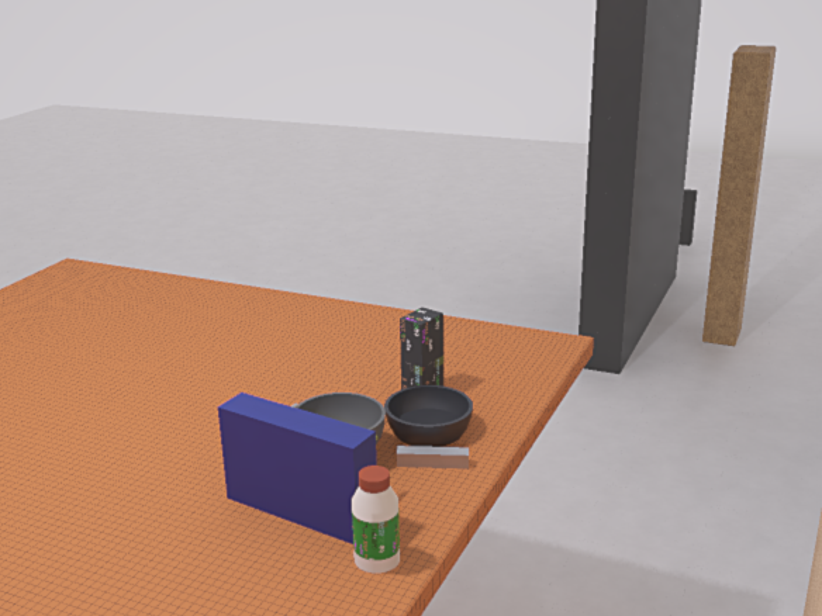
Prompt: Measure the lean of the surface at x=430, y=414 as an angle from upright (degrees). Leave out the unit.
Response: 88

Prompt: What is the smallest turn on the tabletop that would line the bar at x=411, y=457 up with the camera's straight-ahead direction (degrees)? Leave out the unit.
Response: 85

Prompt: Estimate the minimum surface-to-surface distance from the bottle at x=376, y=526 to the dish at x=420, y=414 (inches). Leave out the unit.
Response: 7.6

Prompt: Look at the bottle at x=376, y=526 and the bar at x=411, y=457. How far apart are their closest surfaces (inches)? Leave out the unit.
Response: 6.1

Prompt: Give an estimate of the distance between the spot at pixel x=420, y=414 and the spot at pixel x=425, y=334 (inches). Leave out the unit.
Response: 4.0

